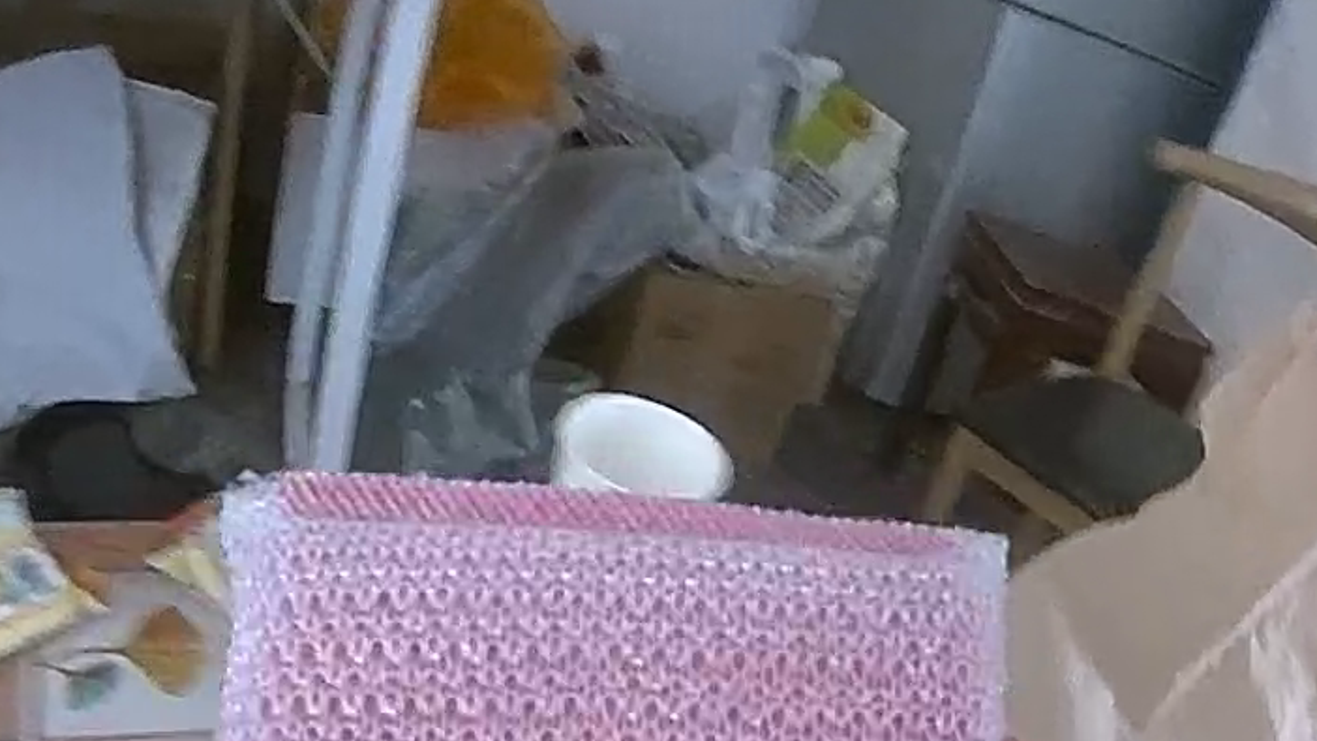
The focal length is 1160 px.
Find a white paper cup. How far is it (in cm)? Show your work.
Position in the image: (616, 445)
Edge pixels: (553, 436), (729, 454)
Size in the image = √((729 - 553)² + (454 - 436)²) = 177 px
Real size ≈ 7.7 cm
Depth = focal length × real size / size in the image = 1160 × 7.7 / 177 = 50.5 cm
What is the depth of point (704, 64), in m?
2.028
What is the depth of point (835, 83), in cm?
182.5
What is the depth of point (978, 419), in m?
1.005
